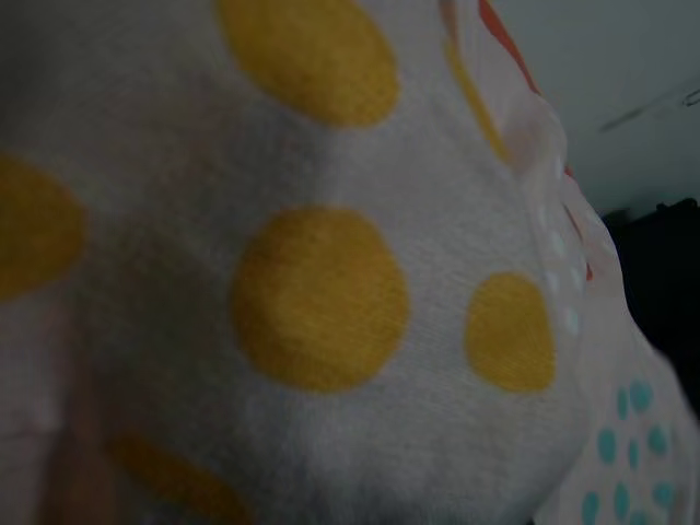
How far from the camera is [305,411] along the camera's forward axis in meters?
0.064

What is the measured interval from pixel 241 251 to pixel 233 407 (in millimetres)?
22

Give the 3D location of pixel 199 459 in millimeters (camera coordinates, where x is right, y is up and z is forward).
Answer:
(-21, -27, 62)

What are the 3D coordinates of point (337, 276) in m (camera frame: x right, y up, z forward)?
(-0.002, -0.002, 0.070)

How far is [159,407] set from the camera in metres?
0.064

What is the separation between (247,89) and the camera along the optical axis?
0.209 feet

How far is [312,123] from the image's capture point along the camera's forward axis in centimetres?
6.8

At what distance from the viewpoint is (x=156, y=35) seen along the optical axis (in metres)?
0.062

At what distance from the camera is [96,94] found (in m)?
0.062

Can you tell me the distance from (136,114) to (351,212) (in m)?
0.034

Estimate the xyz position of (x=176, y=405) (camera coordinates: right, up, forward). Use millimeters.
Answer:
(-25, -20, 64)

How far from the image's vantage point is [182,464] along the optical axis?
6.2 centimetres

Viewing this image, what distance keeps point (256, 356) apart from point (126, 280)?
2.2cm

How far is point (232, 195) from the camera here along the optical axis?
6.6 centimetres

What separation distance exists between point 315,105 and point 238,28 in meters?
0.015

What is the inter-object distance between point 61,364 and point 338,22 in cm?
6.7

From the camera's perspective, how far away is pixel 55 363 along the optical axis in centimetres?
6.2
